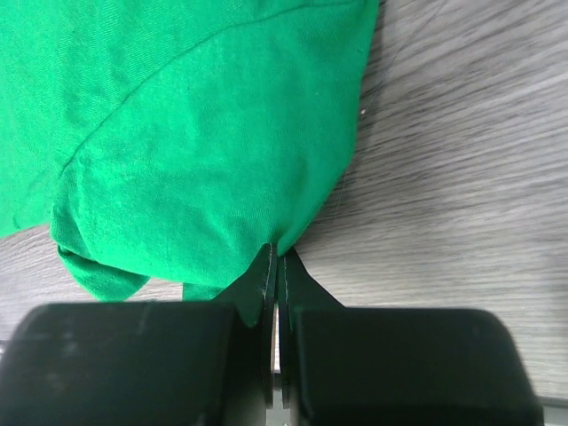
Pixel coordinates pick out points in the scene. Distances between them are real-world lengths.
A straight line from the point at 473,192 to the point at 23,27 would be 19.2 cm long.
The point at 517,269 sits 11.1 cm from the camera.
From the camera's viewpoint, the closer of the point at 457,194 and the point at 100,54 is the point at 457,194.
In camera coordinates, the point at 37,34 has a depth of 14.8 cm.
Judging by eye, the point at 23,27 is 15.0 cm from the camera.
